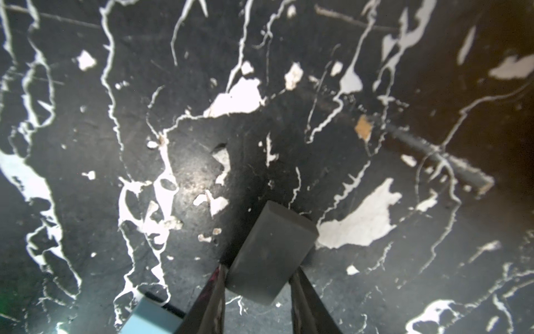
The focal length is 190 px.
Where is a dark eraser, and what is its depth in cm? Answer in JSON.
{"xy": [282, 235], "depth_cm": 8.0}
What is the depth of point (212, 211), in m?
0.09
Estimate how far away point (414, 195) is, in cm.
8.2
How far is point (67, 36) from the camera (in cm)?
6.5
